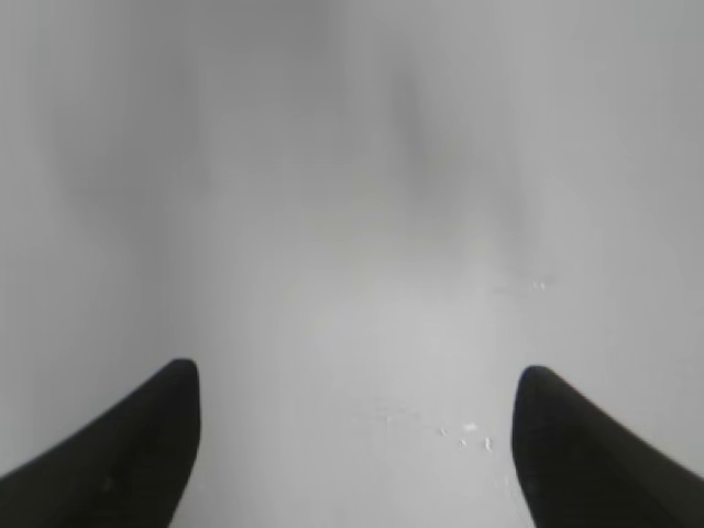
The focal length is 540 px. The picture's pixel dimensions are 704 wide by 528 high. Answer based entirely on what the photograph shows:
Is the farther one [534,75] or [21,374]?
[21,374]

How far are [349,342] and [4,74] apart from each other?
16.3cm

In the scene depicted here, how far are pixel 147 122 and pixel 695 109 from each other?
0.198m

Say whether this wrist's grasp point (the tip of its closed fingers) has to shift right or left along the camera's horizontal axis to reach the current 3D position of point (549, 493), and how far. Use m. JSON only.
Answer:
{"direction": "right", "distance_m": 0.034}

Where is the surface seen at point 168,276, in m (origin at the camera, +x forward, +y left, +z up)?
(0.211, 0.071, -0.012)

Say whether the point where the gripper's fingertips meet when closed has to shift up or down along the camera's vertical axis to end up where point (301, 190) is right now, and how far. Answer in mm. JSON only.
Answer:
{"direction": "up", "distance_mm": 53}

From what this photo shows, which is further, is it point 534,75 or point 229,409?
point 229,409

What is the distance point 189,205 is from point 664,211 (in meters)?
0.177

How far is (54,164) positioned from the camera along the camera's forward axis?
206mm

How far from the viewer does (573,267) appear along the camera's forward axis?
205 millimetres

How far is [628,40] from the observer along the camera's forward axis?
0.629ft

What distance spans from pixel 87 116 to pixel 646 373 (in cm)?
23.3

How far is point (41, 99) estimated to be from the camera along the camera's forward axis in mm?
203

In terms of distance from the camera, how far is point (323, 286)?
8.26 inches

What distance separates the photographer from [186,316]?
8.42 inches

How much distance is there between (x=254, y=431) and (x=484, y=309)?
105mm

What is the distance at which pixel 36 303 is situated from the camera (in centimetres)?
21.5

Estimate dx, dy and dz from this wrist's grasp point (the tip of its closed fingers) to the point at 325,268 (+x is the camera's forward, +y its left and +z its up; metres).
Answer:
(0.088, 0.013, 0.023)

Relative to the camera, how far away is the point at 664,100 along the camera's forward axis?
194 mm

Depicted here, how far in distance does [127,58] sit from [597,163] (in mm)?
176

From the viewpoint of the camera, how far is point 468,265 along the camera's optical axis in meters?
0.206

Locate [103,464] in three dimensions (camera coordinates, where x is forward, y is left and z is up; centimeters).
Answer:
(7.8, 3.6, -3.1)

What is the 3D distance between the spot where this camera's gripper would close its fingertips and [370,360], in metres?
0.095

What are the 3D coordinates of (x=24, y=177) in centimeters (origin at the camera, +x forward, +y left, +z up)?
(20.7, 12.4, 2.6)
